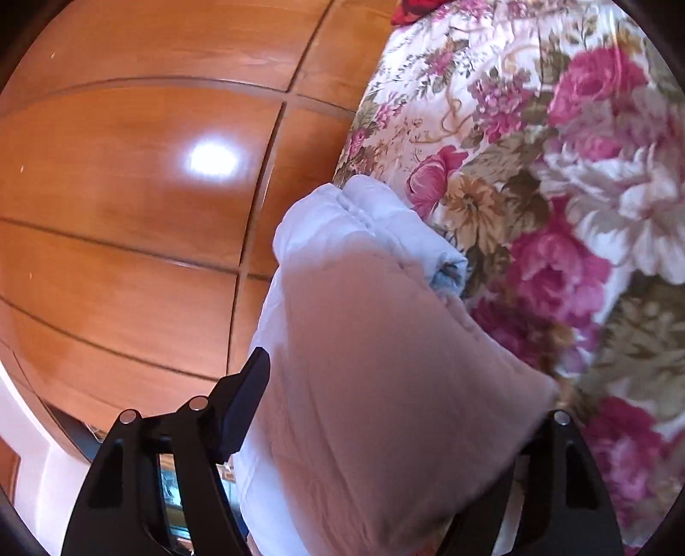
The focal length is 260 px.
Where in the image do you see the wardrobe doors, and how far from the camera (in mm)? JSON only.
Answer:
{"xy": [129, 192], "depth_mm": 402}

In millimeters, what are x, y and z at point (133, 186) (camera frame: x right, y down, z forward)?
(-443, -210, 399)

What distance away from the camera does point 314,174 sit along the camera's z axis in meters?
0.48

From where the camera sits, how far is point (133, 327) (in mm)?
552

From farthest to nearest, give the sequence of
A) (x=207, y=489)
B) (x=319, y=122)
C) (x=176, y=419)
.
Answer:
(x=319, y=122) > (x=176, y=419) > (x=207, y=489)

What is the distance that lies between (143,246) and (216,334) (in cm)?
29.0

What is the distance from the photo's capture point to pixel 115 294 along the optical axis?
1.628ft

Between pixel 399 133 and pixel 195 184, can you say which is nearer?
pixel 399 133

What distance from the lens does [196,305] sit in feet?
1.87

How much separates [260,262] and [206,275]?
131 millimetres

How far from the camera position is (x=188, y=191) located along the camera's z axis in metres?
0.44

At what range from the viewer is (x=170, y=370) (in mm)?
646

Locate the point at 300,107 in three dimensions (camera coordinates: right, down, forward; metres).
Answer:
(-0.079, -0.335, 0.411)

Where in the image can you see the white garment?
(385, 363)

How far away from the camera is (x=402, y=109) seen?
0.24m

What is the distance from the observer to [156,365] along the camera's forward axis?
62.7 cm

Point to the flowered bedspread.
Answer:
(578, 171)

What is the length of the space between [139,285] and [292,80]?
0.57 m

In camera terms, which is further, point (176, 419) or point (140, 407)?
point (140, 407)

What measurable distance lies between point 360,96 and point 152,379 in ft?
3.14
